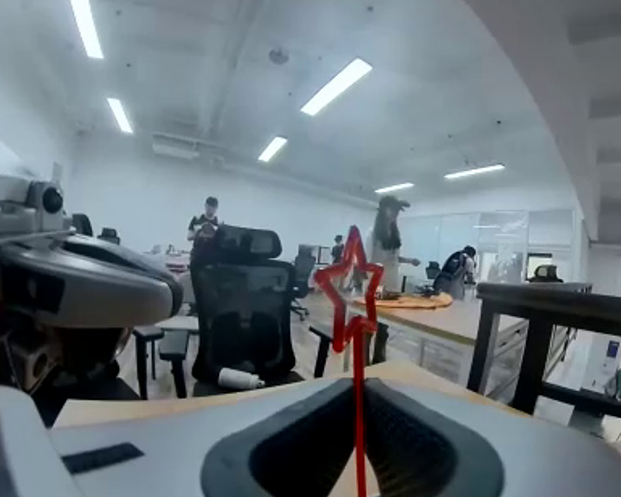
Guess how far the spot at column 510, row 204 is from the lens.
4.41 m.
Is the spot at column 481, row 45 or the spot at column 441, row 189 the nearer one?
The spot at column 481, row 45.
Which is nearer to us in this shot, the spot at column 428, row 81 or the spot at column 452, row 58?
The spot at column 452, row 58.
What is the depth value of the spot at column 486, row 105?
3.19 m.
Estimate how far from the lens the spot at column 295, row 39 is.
2.79 m.
